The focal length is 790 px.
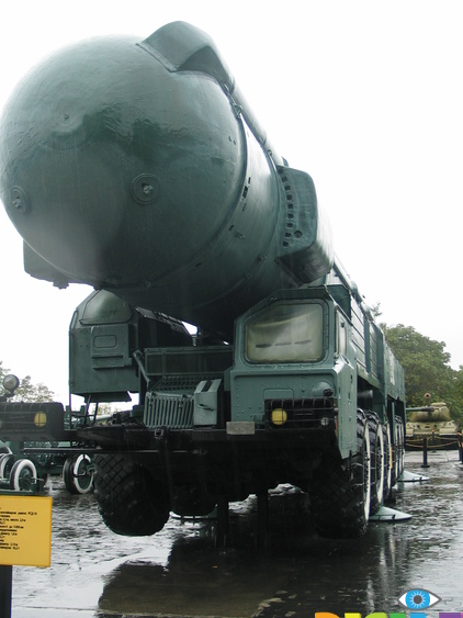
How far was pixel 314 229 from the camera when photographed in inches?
271

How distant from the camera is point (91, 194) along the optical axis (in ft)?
18.2

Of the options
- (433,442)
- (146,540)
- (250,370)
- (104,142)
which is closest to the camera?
(104,142)

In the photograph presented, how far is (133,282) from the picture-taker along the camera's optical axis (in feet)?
20.4

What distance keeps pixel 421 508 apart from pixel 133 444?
6.22 m

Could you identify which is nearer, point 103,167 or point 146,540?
point 103,167

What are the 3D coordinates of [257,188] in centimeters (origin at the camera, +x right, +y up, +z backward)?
(21, 98, -641)

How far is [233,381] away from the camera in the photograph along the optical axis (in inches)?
257

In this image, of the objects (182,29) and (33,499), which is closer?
(33,499)

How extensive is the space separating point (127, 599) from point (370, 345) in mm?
5855

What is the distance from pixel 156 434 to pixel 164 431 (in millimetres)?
62

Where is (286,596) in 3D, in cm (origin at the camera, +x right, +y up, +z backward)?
(40, -210, -571)

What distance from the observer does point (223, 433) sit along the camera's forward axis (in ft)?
20.1

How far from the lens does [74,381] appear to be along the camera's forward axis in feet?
24.6

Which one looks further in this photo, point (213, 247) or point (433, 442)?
point (433, 442)

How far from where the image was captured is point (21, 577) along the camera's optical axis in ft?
22.4

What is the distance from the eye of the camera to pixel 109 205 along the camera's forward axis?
5.58m

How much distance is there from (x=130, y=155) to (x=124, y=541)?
16.2ft

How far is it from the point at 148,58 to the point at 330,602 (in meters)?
4.06

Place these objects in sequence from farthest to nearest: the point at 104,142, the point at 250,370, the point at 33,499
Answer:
the point at 250,370, the point at 104,142, the point at 33,499

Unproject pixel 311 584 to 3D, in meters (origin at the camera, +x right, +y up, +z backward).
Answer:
(0.62, -2.16, -6.13)

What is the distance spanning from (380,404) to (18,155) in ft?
24.0

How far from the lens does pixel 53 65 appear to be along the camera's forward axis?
5665mm
